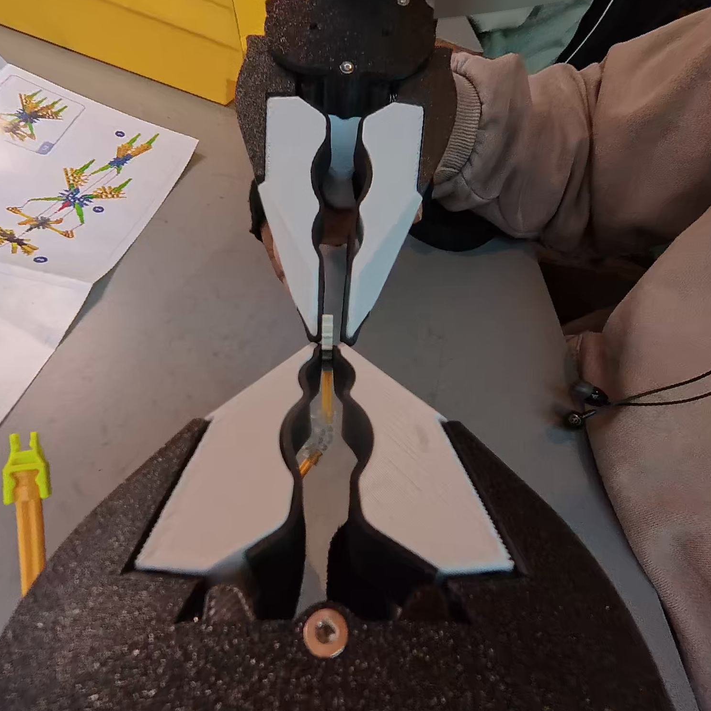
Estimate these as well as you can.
The image puts the surface at (651, 348) at a depth of 23.6cm.
The actual distance between the yellow-green clip at (25, 468) and the surface at (260, 473) is close to 7.5cm.
Between the grey table at (181, 326) and the surface at (464, 221), the distance is 25.3cm.
From the viewpoint of this photo, the yellow-green clip at (25, 468) is 9.9cm away.
Seen from the camera, of the surface at (464, 221) and the grey table at (181, 326) the further one is the surface at (464, 221).
The z-distance from the camera to the surface at (260, 473) is 7.9cm.
Along the optical axis, the surface at (510, 397) lies beyond the surface at (198, 501) by 18.6cm.
